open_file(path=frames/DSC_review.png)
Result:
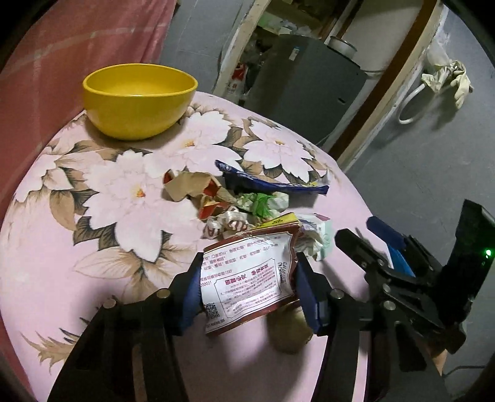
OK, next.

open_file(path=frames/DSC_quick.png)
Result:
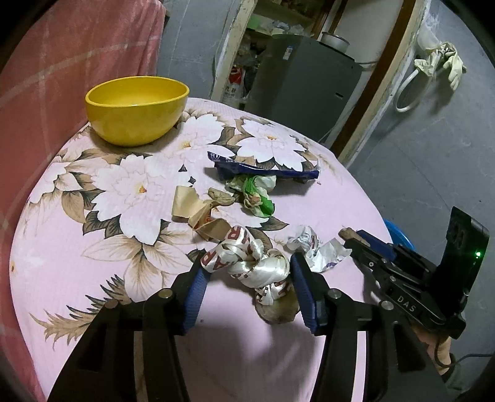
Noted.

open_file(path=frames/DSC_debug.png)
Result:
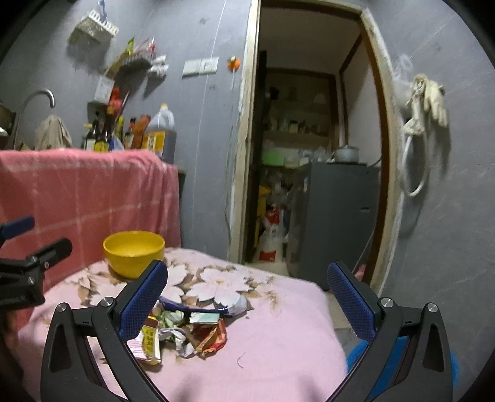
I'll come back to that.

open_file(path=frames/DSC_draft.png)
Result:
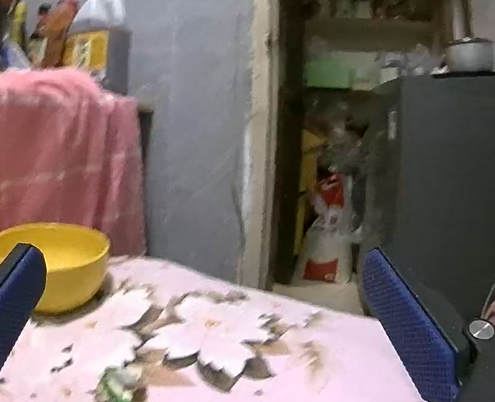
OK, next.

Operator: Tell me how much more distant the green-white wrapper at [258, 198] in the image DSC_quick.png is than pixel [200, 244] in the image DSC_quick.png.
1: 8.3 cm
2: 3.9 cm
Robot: 2
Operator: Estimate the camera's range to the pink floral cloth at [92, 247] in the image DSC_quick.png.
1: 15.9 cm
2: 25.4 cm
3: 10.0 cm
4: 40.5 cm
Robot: 3
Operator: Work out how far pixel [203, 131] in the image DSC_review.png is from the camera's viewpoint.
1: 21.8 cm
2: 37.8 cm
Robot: 1
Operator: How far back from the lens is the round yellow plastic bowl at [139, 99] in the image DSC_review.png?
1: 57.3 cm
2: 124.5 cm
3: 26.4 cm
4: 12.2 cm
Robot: 4
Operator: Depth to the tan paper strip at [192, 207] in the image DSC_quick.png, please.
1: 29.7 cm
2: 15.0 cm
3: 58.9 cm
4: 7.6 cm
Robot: 2
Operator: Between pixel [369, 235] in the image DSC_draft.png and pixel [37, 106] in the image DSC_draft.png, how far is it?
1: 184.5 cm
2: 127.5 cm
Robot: 2
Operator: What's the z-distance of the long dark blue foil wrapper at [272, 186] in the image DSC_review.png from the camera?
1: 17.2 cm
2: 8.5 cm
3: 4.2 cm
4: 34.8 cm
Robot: 1
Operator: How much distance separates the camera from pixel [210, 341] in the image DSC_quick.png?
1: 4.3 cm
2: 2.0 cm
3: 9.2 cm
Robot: 3
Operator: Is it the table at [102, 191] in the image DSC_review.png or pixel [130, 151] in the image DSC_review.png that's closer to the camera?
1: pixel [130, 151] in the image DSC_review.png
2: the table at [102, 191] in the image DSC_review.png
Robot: 2
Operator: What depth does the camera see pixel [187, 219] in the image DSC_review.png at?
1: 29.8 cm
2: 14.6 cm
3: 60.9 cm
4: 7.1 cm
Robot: 2
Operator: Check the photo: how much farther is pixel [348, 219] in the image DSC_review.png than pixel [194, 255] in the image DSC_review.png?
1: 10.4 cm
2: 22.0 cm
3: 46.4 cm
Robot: 1
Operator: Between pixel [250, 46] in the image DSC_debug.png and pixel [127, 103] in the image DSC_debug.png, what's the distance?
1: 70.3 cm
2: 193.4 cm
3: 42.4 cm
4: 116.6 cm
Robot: 1
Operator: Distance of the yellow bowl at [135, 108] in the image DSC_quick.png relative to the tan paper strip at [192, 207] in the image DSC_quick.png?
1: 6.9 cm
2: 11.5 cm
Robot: 2
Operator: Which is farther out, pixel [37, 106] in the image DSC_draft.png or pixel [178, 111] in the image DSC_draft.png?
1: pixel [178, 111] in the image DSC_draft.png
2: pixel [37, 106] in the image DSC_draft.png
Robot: 1
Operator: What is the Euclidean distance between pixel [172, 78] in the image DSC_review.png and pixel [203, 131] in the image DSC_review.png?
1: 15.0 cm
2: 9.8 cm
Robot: 2
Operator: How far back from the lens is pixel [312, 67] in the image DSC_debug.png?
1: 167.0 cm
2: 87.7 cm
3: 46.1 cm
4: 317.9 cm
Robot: 1
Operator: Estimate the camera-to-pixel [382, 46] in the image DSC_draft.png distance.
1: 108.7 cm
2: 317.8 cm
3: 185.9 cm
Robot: 3
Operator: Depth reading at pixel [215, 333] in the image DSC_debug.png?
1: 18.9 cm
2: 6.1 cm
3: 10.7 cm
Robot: 1
